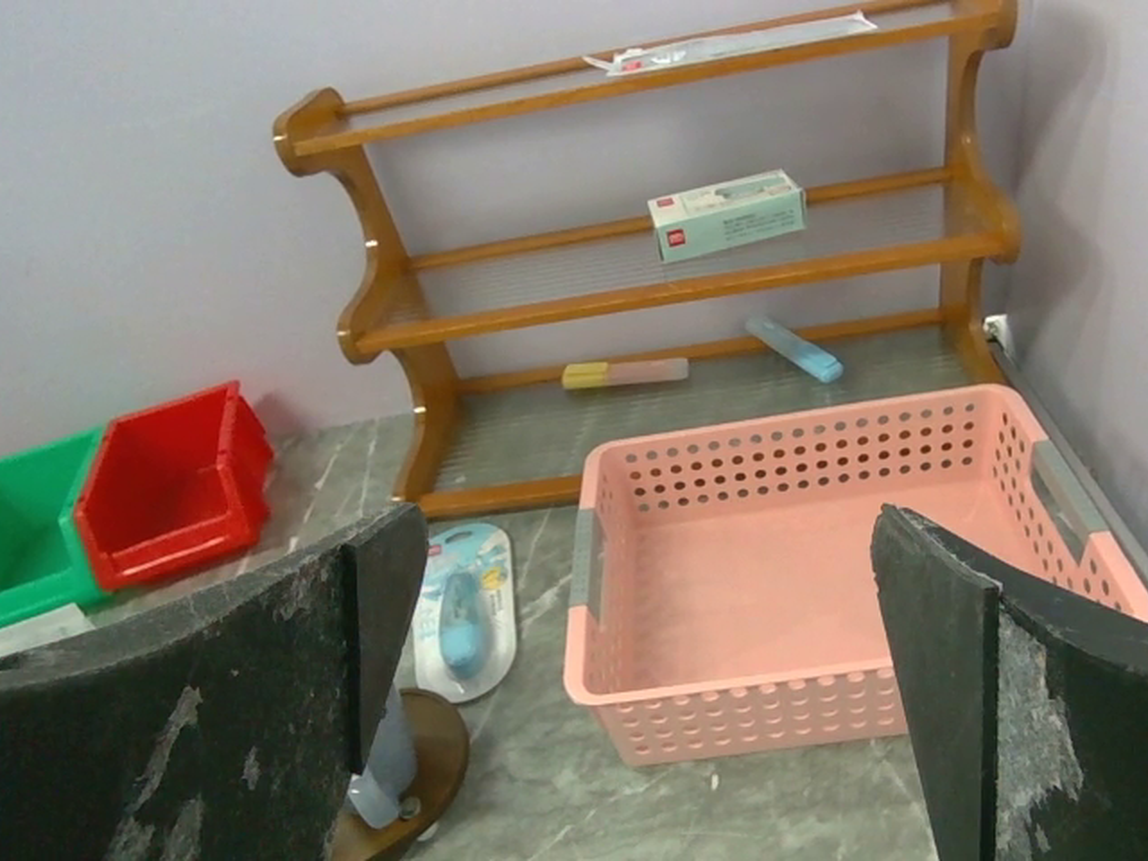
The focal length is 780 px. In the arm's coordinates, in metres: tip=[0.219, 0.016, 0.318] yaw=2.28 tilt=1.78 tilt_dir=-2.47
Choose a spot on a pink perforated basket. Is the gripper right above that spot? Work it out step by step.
Pink perforated basket: pixel (727, 650)
Spot straight below the gripper: below the picture
Offset right in the picture ≈ -0.014 m
Offset up in the picture ≈ 0.199 m
Picture right, in the arm's axes = (cos(yaw), sin(yaw)) = (cos(2.28), sin(2.28)) = (-0.651, 0.759)
Picture up, in the arm's axes = (-sin(yaw), cos(yaw)) = (-0.759, -0.651)
Move = offset right × picture right + offset up × picture up = -0.014 × (-0.651, 0.759) + 0.199 × (-0.759, -0.651) = (-0.142, -0.140) m
New position = tip + move = (0.219, 0.016) + (-0.142, -0.140) = (0.077, -0.124) m
Distance to move = √((-0.142)² + (-0.140)²) = 0.199 m
Lined up (within 0.02 m)? 0.199 ≥ 0.02, so no
